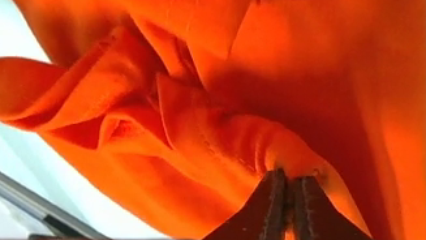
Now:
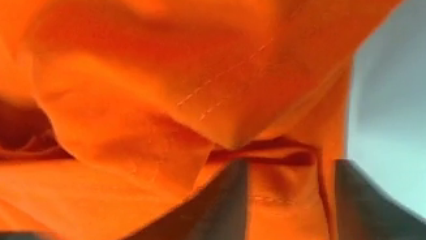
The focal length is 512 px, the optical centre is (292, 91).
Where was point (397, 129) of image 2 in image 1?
out of view
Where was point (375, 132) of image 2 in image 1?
out of view
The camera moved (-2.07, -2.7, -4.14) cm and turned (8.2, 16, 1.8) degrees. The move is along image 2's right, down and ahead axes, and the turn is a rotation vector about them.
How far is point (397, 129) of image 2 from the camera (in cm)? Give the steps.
Same point in image 1: out of view, so can't triangulate
Depth ≈ 16.0 cm
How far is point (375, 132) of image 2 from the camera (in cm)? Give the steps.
Same point in image 1: out of view, so can't triangulate
Depth ≈ 16.3 cm
